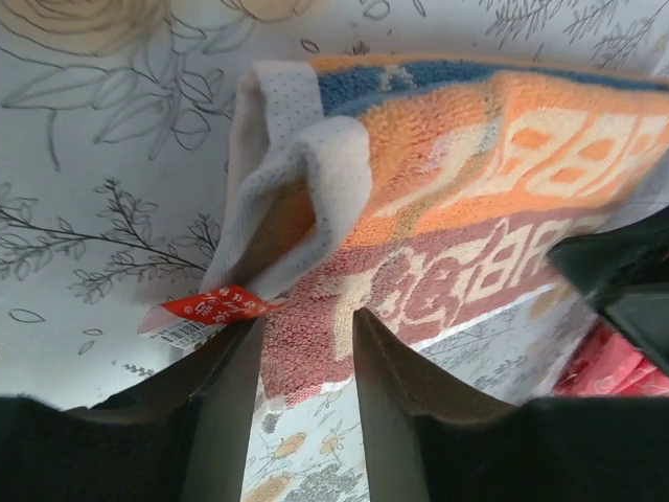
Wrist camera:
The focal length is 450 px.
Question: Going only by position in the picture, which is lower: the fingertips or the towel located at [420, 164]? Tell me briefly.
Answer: The fingertips are lower in the picture.

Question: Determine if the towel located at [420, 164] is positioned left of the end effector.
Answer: No.

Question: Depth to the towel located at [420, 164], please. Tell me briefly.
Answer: 11.9 cm, roughly.

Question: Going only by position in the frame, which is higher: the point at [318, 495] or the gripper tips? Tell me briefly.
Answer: In the frame, the gripper tips appear higher than the point at [318, 495].

